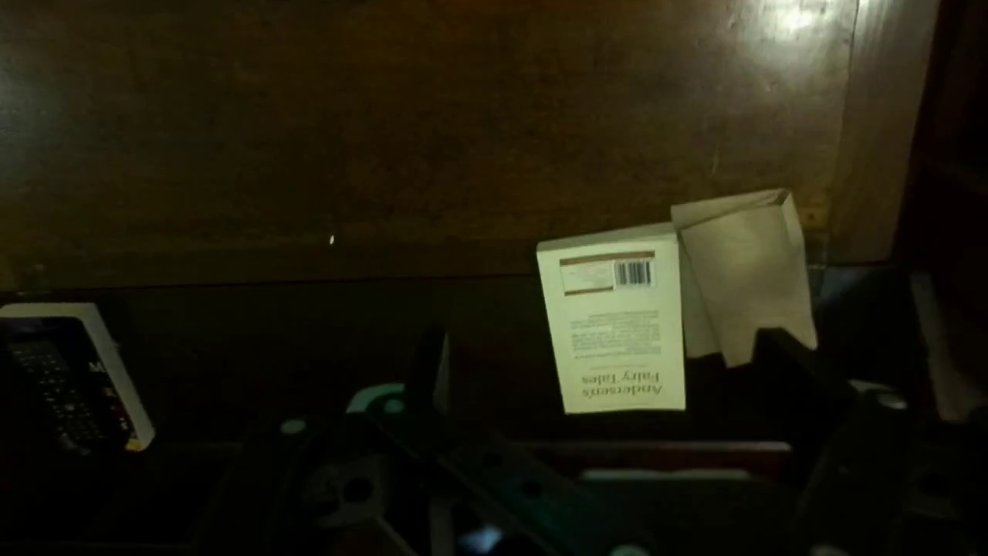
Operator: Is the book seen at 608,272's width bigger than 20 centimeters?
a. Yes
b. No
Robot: b
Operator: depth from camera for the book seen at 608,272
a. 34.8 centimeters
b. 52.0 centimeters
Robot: b
